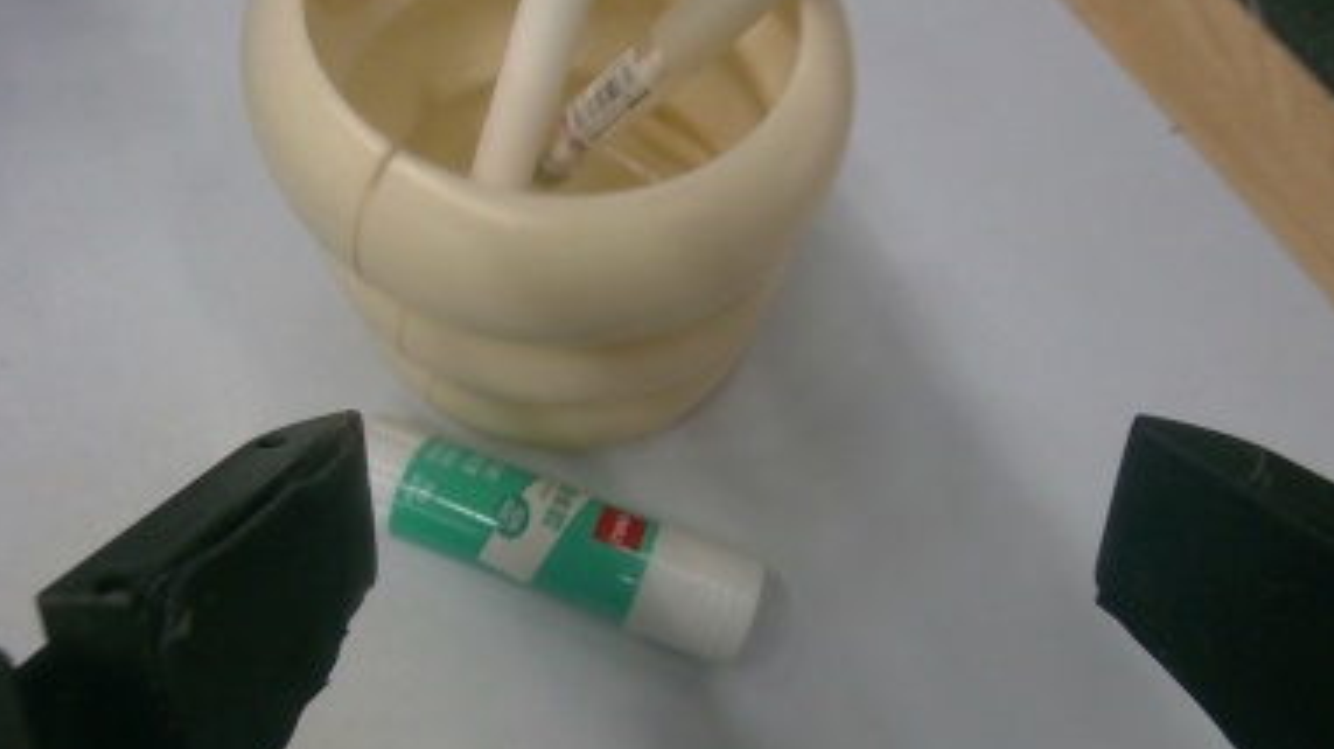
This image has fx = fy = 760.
### Is the round white cap located at (698, 600) more than 1 centimeter wide, edge to edge? True or false?
True.

### What's the depth to the round white cap located at (698, 600)?
Approx. 16.3 centimeters.

### Depth estimate for the white pen located at (610, 103), please.
Approx. 14.4 centimeters.

